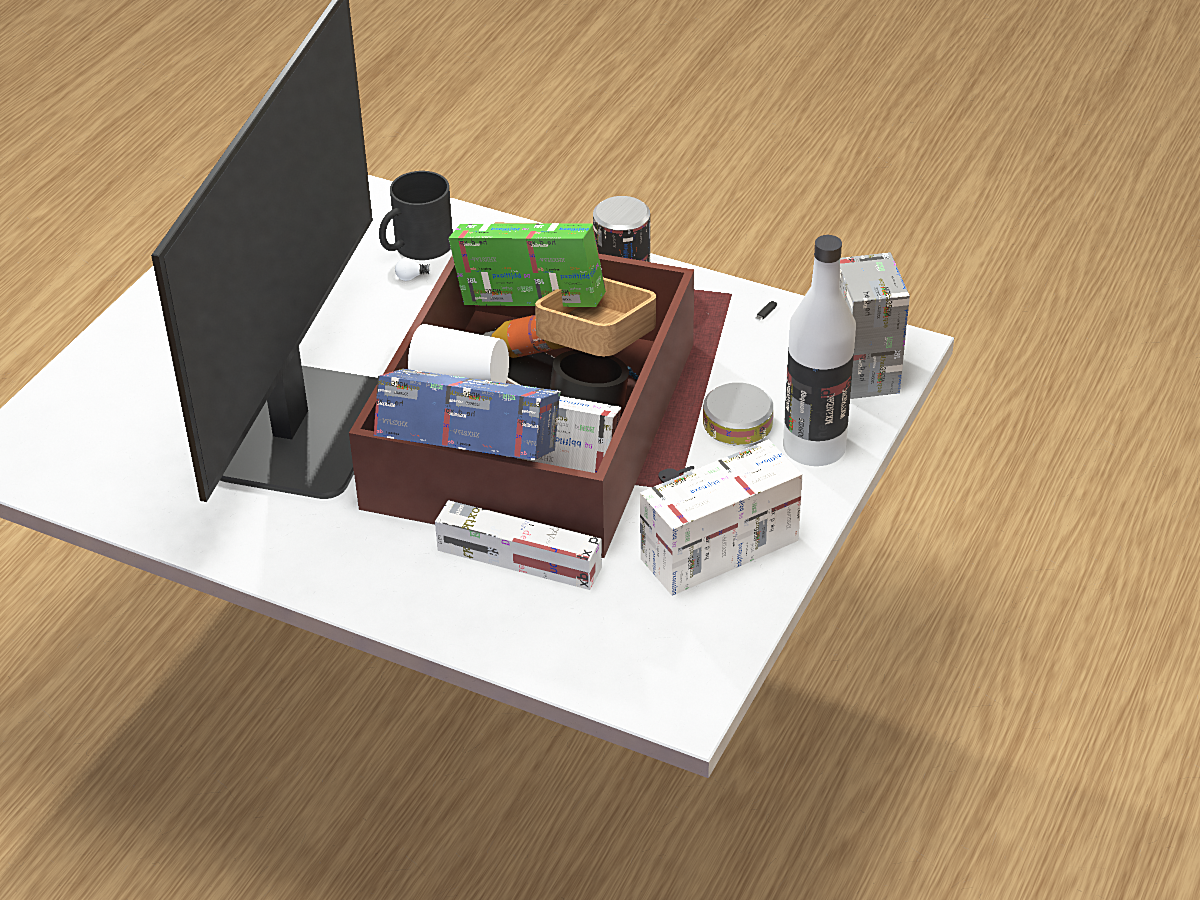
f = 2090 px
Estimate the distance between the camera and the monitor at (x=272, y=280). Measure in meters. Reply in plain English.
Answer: That's 2.35 metres.
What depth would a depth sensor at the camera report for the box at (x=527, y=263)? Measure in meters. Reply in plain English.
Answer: About 2.54 metres from the camera.
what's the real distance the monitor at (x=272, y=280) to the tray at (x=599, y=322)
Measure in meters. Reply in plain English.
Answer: Just about 0.42 metres.
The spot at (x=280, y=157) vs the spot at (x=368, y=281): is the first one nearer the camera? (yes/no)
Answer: Yes.
